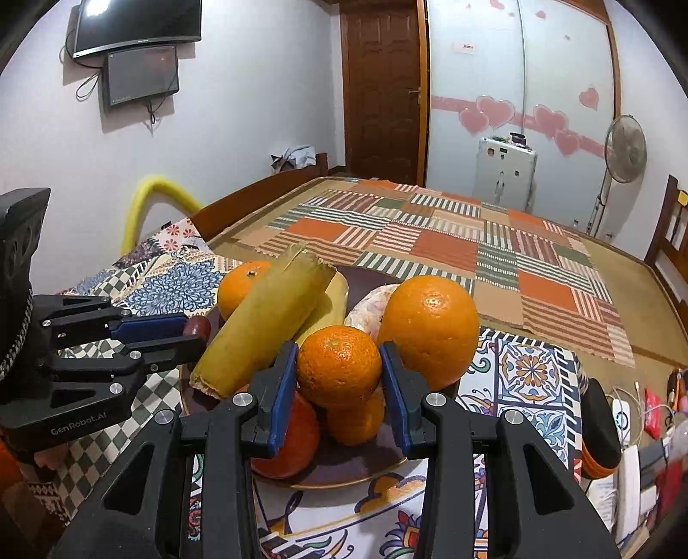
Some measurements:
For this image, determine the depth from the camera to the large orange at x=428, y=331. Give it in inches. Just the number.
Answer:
4.7
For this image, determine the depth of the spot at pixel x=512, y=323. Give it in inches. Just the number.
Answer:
17.8
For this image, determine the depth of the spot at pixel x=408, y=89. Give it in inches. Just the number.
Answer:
75.4
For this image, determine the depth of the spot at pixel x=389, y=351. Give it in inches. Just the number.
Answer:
4.1
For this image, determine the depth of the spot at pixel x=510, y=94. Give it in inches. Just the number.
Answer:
45.4
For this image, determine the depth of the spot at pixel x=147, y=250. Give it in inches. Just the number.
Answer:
22.2
